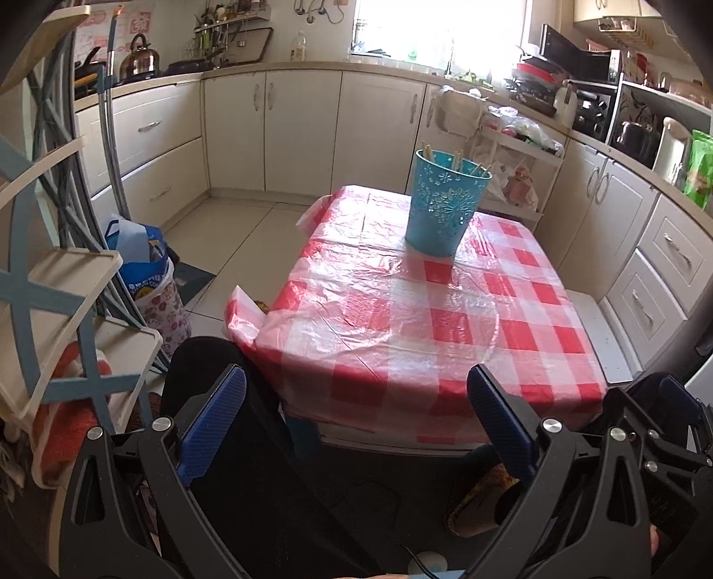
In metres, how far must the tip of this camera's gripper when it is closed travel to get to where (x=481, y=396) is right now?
0.062

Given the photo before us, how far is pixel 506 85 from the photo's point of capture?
3.468ft

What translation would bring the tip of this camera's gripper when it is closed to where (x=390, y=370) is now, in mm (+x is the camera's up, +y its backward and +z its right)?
(-50, -151, 39)

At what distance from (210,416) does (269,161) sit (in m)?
1.445

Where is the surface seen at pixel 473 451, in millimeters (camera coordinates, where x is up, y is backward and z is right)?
(-405, -559, 300)

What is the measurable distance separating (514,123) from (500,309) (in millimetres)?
863

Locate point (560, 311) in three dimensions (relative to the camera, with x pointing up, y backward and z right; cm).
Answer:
(-3.8, -39.0, 37.0)

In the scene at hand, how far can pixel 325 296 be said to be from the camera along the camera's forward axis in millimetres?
352

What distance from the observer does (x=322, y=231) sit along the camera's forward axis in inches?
18.58

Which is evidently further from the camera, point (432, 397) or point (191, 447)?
point (432, 397)

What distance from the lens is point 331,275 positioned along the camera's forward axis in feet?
1.268

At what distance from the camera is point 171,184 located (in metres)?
1.068

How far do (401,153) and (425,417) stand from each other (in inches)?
46.89

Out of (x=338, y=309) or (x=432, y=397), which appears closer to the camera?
(x=432, y=397)

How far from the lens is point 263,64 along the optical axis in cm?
91.3

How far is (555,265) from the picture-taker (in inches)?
41.15

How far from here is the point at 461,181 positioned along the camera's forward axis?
0.358 m

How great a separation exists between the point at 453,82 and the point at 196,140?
130.3cm

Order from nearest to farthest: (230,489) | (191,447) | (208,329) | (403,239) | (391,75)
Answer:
(191,447)
(230,489)
(403,239)
(208,329)
(391,75)

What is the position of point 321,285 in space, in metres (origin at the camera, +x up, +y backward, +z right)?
(0.007, -0.366, -0.043)

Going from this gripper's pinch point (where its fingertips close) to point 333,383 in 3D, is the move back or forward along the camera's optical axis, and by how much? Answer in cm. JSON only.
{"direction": "forward", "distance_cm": 14.8}

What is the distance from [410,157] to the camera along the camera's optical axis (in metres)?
1.175

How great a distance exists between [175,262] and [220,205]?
702 mm

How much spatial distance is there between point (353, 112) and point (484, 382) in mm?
1291

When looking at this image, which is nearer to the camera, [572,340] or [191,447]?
[191,447]

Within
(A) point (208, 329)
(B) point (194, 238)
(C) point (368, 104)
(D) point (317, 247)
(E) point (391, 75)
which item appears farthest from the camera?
(B) point (194, 238)

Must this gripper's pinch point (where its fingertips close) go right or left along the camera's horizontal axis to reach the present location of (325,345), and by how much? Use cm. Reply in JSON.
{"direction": "left", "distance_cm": 3.0}
